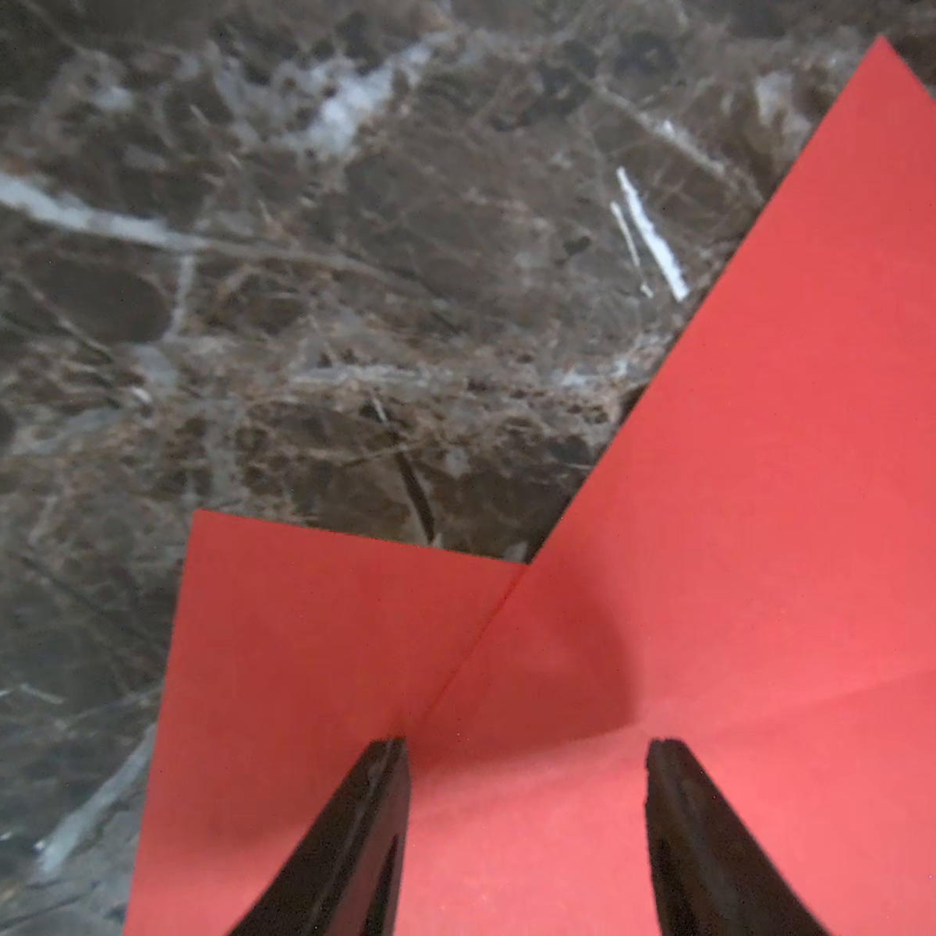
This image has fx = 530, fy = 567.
I need to move sideways to line up with the red paper located at (x=913, y=528), and the move is 8.4 centimetres right.
For the fingertips to be even with the red paper located at (x=913, y=528), the arm must advance 3.4 centimetres.
Looking through the wrist camera, the vertical separation between the gripper's forward line and the red paper located at (x=913, y=528) is 2.6 centimetres up.
